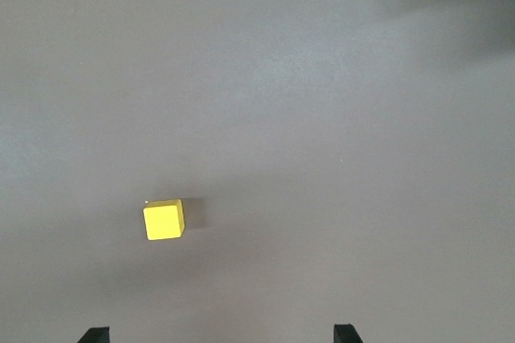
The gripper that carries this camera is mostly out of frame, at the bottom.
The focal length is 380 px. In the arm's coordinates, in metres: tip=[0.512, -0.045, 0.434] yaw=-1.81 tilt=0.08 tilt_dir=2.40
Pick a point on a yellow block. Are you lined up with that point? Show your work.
Yellow block: at (163, 215)
Where the gripper would land: (248, 182)
Error right in the picture ≈ -0.123 m
Error up in the picture ≈ -0.040 m
Picture right, in the arm's axes = (cos(yaw), sin(yaw)) = (cos(-1.81), sin(-1.81)) = (-0.237, -0.972)
Picture up, in the arm's axes = (-sin(yaw), cos(yaw)) = (0.972, -0.237)
Move = error right × picture right + error up × picture up = -0.123 × (-0.237, -0.972) + (-0.040) × (0.972, -0.237) = (-0.010, 0.129) m
New position = tip + move = (0.512, -0.045) + (-0.010, 0.129) = (0.502, 0.084) m
Length of the move = √((-0.010)² + 0.129²) = 0.129 m
Lined up (within 0.02 m)? 0.129 ≥ 0.02, so no
